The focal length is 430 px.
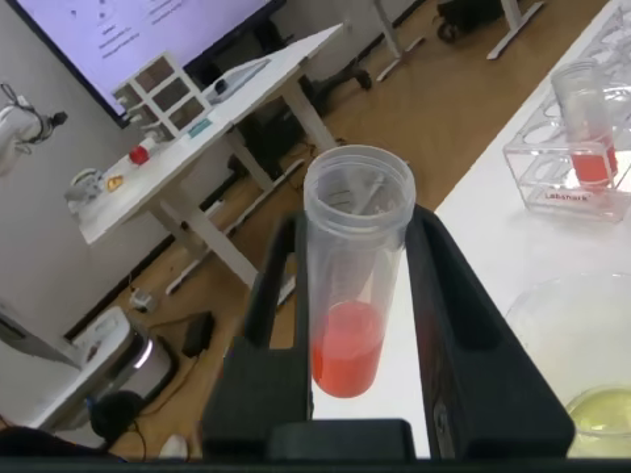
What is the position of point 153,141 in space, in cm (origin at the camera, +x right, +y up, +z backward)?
(-78.2, 46.0, -205.3)

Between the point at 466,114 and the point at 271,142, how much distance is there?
4.898ft

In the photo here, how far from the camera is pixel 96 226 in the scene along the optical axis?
1405mm

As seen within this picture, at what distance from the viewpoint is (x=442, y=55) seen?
276.8cm

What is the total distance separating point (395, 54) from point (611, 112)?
3.104 metres

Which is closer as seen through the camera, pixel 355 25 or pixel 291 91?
pixel 291 91

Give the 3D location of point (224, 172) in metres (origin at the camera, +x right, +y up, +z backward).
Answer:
(-0.706, 0.494, -3.302)

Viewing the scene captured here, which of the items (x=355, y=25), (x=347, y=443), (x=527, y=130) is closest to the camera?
(x=347, y=443)

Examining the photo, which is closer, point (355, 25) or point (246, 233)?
point (246, 233)

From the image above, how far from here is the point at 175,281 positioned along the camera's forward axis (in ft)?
8.297

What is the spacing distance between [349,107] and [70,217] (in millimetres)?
2052

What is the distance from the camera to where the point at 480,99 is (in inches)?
82.04

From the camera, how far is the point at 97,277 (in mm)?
2989

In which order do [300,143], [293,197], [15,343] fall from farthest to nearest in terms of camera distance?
[300,143], [293,197], [15,343]

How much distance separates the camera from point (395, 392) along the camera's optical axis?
0.331m

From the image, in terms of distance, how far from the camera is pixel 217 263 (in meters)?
2.432

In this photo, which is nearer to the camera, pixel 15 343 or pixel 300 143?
pixel 15 343

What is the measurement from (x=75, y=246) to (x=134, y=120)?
55.98 inches

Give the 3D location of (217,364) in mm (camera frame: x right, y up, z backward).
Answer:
(-395, -518, -1723)

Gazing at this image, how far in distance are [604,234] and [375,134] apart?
2241mm

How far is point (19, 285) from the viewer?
2736 mm

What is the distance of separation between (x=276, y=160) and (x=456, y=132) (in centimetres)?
142.3

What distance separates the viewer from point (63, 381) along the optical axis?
5.506 ft
